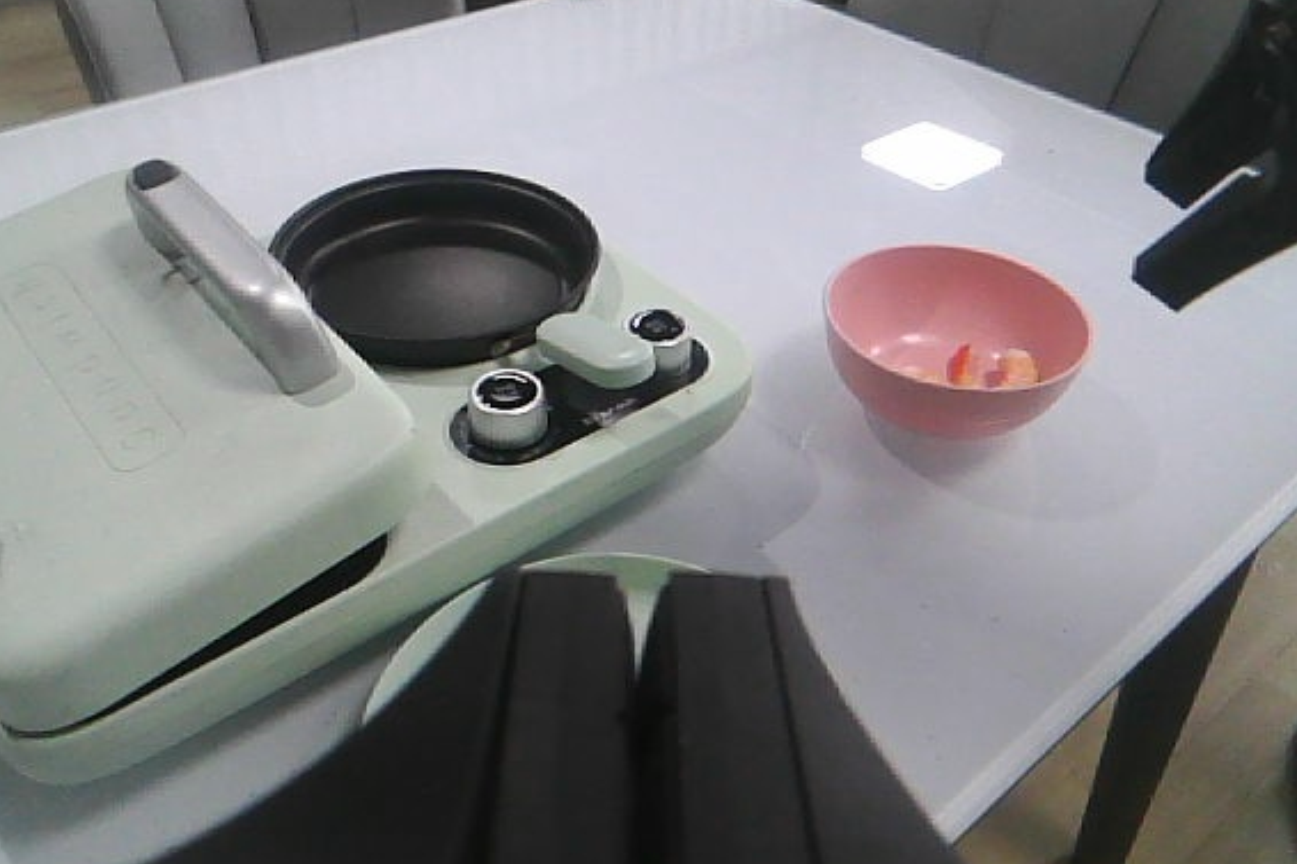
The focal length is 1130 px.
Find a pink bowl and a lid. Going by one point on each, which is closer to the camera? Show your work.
Pink bowl: at (904, 305), depth ≈ 63.8 cm
Lid: at (129, 482), depth ≈ 39.6 cm
Depths: 39.6 < 63.8
Closer: lid
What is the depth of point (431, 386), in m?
0.524
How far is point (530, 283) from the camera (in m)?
0.601
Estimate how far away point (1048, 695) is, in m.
0.471
